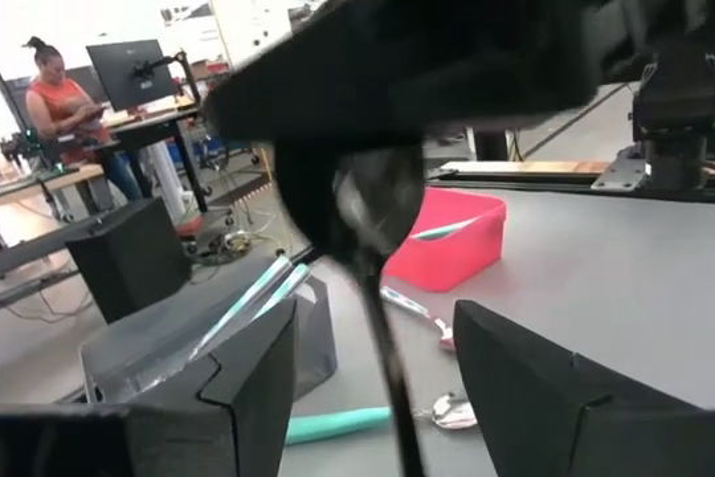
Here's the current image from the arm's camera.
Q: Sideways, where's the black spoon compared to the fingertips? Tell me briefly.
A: Maybe 0.8 centimetres left.
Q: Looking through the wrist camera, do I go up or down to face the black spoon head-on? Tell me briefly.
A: Head up to aim at the black spoon.
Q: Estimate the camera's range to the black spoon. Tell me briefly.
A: It's roughly 9.7 centimetres from the lens.
